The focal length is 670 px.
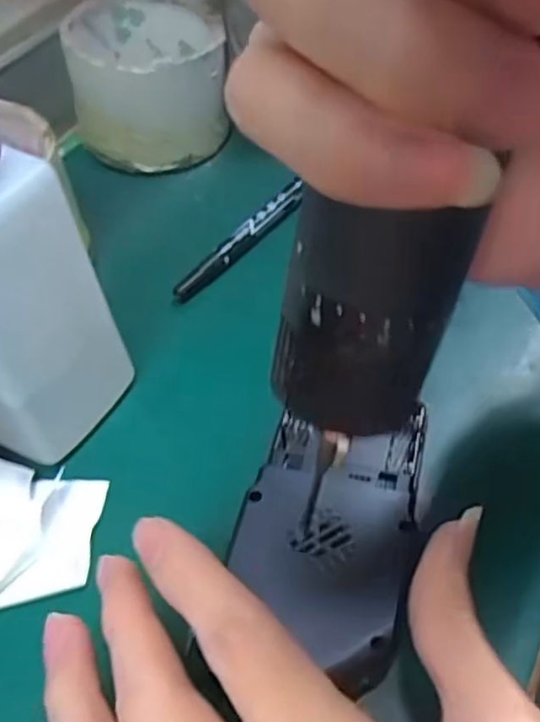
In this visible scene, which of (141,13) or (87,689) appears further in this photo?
(141,13)

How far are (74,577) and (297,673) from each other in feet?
0.368

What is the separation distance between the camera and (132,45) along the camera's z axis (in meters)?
0.404

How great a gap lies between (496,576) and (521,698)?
0.099 m

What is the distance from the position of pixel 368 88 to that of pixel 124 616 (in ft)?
0.460

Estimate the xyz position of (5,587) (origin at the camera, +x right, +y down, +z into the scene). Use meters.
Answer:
(-0.088, 0.076, 0.224)

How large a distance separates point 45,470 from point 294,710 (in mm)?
156

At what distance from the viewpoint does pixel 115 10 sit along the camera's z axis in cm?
38.4

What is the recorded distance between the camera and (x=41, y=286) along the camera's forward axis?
0.218 metres

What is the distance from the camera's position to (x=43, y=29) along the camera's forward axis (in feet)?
1.186

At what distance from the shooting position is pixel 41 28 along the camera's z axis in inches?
14.25

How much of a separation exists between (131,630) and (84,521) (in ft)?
0.259

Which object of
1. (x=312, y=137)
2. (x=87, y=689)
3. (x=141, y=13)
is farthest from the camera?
(x=141, y=13)

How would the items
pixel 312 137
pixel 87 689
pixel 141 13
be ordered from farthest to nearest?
pixel 141 13, pixel 87 689, pixel 312 137

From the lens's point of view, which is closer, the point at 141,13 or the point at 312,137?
the point at 312,137

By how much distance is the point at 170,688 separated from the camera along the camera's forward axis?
0.152m

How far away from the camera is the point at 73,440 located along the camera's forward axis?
256mm

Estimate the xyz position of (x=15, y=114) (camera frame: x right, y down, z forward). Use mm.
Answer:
(-108, -104, 306)

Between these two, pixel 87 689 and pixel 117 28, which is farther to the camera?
pixel 117 28

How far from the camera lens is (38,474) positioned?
0.254 metres

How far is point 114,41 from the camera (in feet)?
1.303

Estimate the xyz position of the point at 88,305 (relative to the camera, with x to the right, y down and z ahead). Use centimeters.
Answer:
(-6.2, -1.8, 23.8)

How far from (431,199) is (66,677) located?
0.146m
